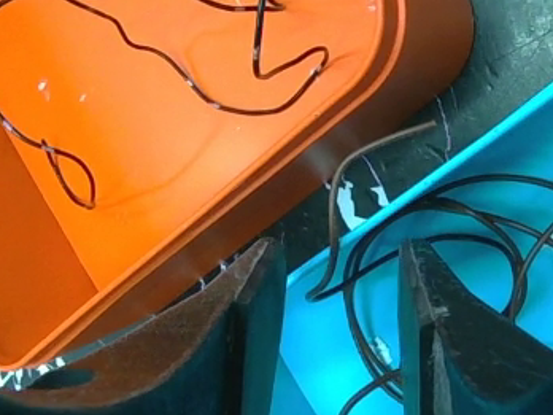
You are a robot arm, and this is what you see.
Question: Checking: how far is pixel (x=390, y=159) from my camera right now? I need it in centimetres. A rough figure will do. Answer in JSON.
Answer: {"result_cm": 21}

Question: Tell me: pixel (x=458, y=259) or pixel (x=479, y=379), which is nearer the camera? Answer in JSON.
Answer: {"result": "pixel (x=479, y=379)"}

Question: Depth reading at pixel (x=140, y=88)? I need it in centimetres. A rough figure will do. Answer in JSON.
Answer: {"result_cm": 26}

